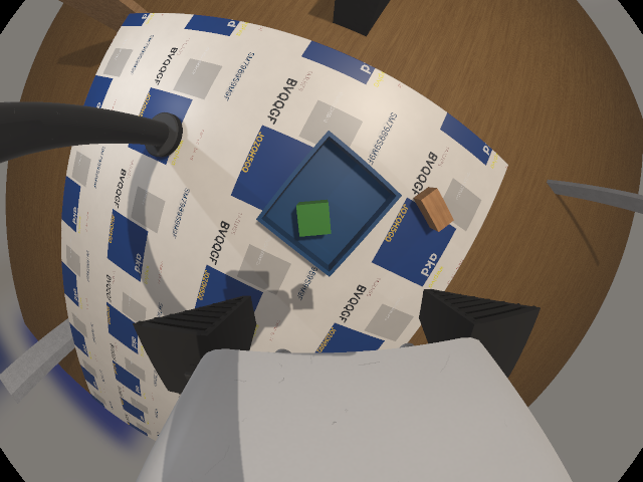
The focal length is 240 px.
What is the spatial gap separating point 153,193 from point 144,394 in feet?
2.50

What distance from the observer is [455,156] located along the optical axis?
0.39 m

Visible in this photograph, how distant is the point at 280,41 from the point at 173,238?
1.458 feet

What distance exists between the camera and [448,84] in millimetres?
1114

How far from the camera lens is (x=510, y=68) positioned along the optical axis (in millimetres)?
1034

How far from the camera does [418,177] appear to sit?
402mm

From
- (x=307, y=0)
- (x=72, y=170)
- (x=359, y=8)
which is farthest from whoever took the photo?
(x=307, y=0)

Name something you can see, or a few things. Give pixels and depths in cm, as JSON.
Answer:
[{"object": "block", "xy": [313, 218], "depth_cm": 36.7}, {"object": "tray", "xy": [345, 197], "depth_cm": 40.8}]

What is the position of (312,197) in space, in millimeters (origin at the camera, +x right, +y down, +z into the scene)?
(-15, -76, 408)

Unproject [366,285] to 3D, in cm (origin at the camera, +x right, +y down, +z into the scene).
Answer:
(8.8, 8.8, 45.6)

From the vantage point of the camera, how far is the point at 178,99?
35.3cm

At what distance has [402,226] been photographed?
426mm

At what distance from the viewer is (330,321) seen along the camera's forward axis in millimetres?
478

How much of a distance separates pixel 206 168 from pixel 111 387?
105.3 centimetres

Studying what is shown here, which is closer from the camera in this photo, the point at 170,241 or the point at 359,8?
the point at 170,241

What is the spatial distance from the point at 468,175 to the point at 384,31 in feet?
4.33

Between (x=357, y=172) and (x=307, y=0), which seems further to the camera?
(x=307, y=0)

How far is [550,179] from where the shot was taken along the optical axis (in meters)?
1.25
